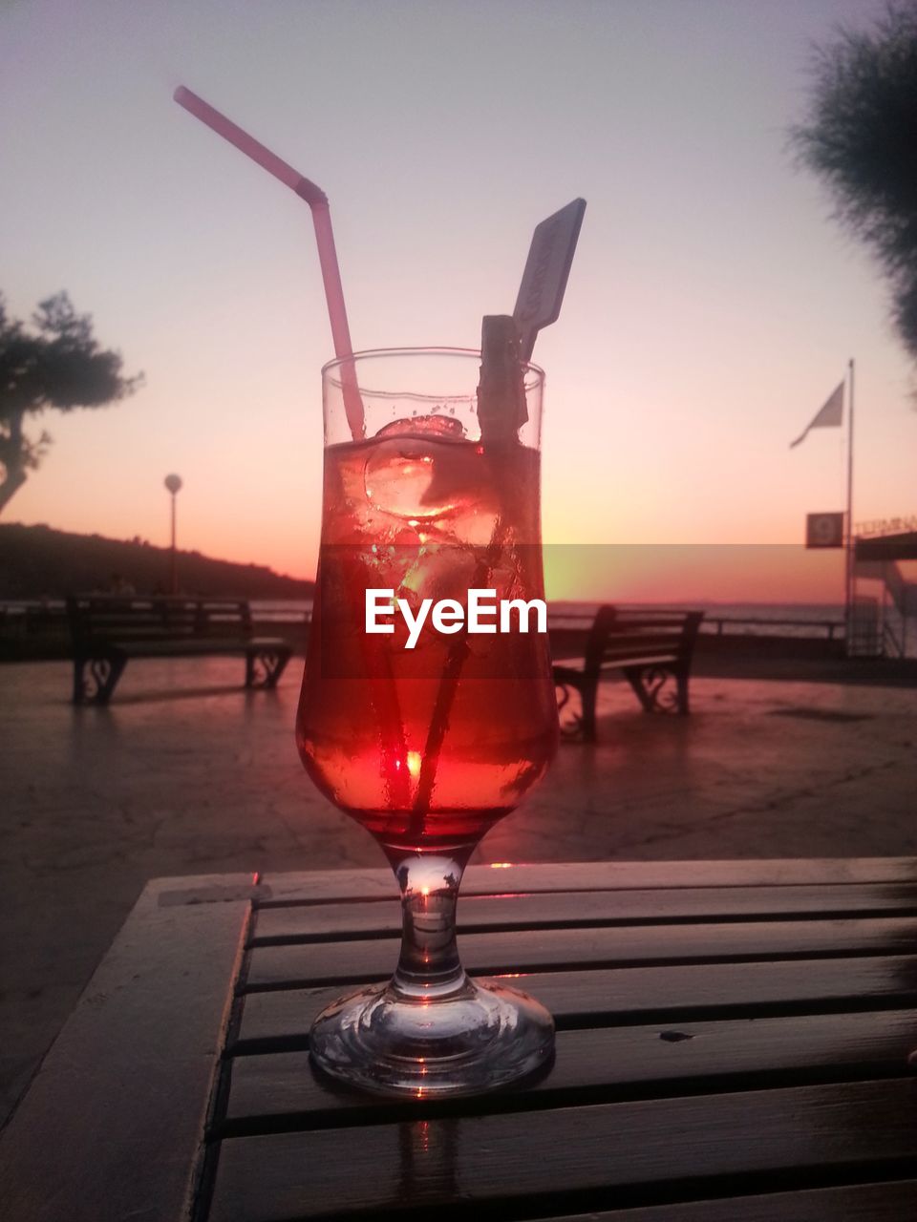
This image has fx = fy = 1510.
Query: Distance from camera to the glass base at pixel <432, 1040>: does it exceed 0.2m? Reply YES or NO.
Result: YES
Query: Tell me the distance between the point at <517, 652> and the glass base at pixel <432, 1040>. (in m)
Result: approximately 0.104m
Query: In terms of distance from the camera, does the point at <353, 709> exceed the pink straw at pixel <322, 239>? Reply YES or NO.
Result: NO
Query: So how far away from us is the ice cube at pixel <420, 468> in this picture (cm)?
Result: approximately 41.3cm
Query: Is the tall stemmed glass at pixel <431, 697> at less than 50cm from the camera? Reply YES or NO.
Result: YES
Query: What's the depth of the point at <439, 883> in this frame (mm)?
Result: approximately 401mm
